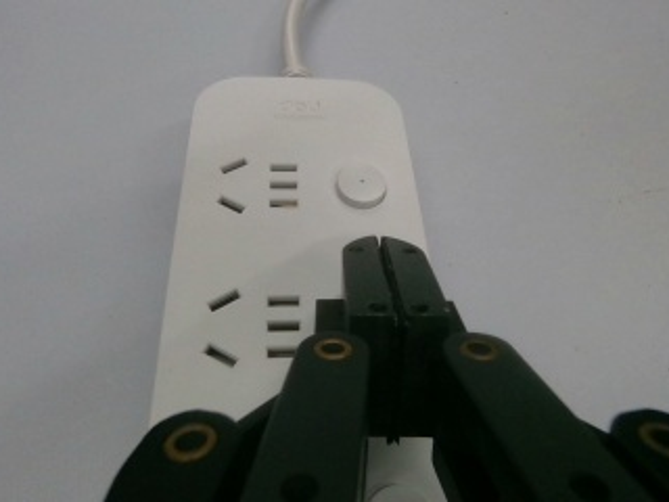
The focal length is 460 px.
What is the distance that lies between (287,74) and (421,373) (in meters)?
0.126

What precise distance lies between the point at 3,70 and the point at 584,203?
0.241m

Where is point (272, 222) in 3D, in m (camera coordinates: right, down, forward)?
(-0.017, -0.008, 0.122)

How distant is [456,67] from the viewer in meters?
0.210

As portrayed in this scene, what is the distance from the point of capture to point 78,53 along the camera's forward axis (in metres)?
0.194

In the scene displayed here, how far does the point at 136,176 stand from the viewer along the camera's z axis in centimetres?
16.3

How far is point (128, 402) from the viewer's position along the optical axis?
0.124 meters

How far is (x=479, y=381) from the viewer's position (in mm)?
64

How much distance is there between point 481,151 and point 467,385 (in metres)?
0.141

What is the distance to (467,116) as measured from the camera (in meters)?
0.195

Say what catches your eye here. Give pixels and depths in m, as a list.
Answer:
- white power strip (289,252): 0.118 m

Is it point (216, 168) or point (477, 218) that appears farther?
point (477, 218)

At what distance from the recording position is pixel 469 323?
0.480ft

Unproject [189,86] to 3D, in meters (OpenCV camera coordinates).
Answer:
(-0.061, -0.069, 0.189)

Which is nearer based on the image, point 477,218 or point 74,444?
point 74,444

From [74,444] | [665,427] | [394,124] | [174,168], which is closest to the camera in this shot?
[665,427]

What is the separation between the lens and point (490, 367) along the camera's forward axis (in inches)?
2.67

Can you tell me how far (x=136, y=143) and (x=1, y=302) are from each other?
0.072m
